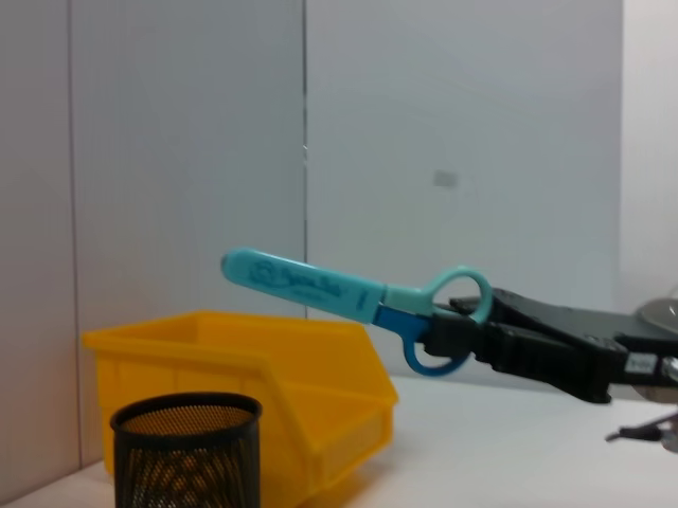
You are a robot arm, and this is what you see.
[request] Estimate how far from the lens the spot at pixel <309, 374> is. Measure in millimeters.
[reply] 572 millimeters.
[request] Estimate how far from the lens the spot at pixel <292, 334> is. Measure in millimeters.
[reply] 578 millimeters.
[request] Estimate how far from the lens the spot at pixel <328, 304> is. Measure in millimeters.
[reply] 283 millimeters.
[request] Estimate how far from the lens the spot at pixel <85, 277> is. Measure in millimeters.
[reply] 558 millimeters.
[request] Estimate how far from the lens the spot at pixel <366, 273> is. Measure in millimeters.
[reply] 877 millimeters.
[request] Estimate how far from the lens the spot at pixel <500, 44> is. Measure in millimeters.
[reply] 793 millimeters.
